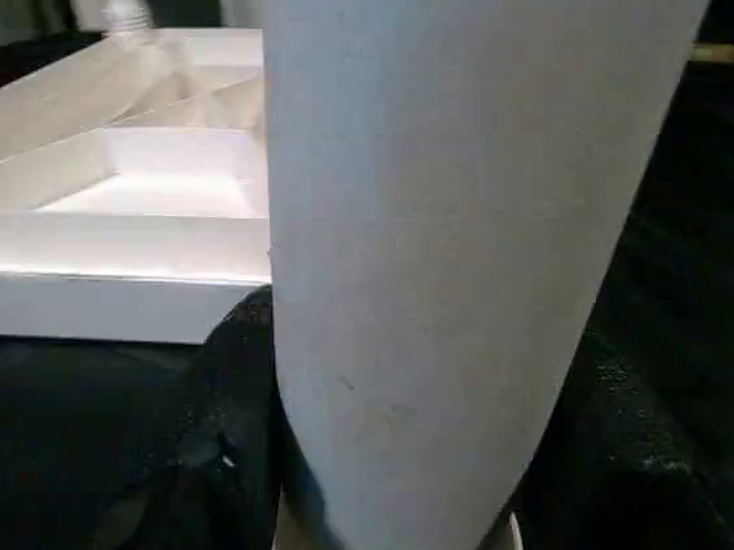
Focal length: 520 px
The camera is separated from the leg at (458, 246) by 0.052 m.
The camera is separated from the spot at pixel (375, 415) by 0.064 m.
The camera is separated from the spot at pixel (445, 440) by 0.065 m.
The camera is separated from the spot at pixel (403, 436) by 0.064 m.
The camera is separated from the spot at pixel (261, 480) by 0.068 m.
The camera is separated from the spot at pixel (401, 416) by 0.063 m.
